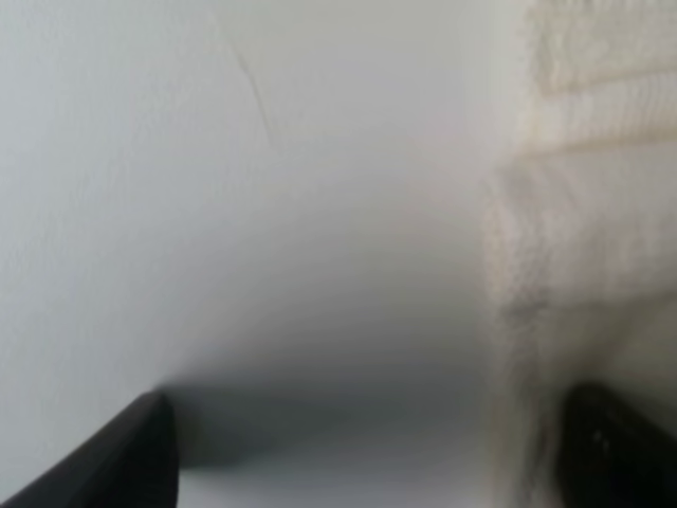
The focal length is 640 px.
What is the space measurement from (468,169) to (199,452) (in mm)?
67

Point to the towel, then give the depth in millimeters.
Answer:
[592, 212], 95 millimeters

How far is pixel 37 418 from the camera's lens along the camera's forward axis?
0.359 feet

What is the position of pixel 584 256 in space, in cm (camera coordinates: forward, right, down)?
(9.6, 3.7, 0.1)

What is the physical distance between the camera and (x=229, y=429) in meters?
0.112

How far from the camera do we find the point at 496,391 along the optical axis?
0.109 meters

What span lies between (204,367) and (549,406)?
0.057 metres

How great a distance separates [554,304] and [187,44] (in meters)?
0.066

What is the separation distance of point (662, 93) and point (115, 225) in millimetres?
81

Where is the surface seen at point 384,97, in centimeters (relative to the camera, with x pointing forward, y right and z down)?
(9.0, 0.7, -2.1)

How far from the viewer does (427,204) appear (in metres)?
0.096

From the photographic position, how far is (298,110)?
91mm

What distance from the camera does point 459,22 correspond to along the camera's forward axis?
8.6cm

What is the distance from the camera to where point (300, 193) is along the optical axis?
0.095m

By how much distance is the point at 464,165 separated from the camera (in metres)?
0.094
